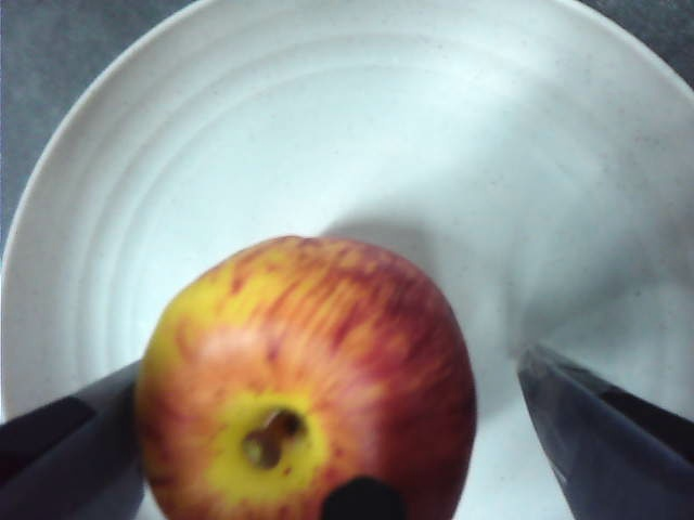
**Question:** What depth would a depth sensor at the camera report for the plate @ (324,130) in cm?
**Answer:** 14.1 cm.

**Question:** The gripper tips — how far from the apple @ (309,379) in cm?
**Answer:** 5.6 cm.

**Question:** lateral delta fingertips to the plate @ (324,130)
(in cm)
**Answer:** 0.9 cm to the left.

